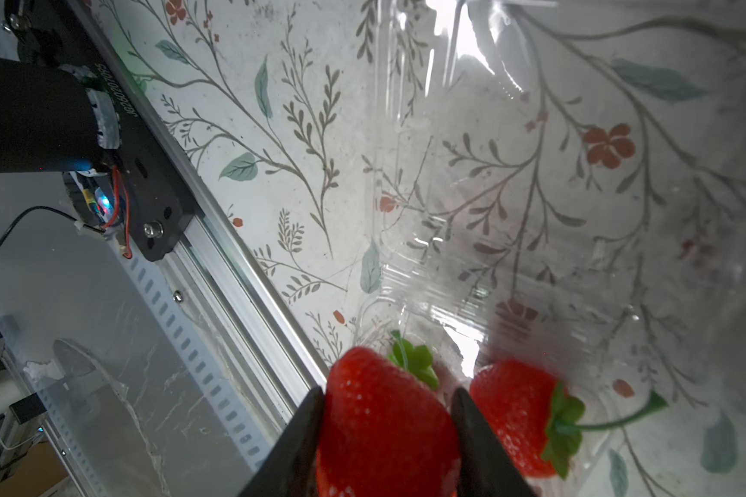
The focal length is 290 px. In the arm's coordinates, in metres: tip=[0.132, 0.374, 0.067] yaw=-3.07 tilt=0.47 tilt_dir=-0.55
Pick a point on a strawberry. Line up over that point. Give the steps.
Strawberry: pixel (389, 447)
Spot straight below the gripper: (437, 324)
Offset right in the picture ≈ 0.008 m, ignoring height (the point only appears left of the landing spot because of the viewpoint)
Offset up in the picture ≈ 0.008 m, ignoring height (the point only appears below the landing spot because of the viewpoint)
Picture right, in the arm's axes = (cos(yaw), sin(yaw)) = (cos(-3.07), sin(-3.07)) = (-0.997, -0.072)
Picture up, in the arm's axes = (-sin(yaw), cos(yaw)) = (0.072, -0.997)
Move = offset right · picture right + offset up · picture up = 0.008 · (-0.997, -0.072) + 0.008 · (0.072, -0.997) = (-0.007, -0.009) m
Goal = tip + move = (0.132, 0.374) + (-0.007, -0.009) = (0.125, 0.365) m
Length of the move = √((-0.007)² + (-0.009)²) = 0.011 m
Lined up before moving (within 0.02 m)? 0.011 < 0.02, so yes
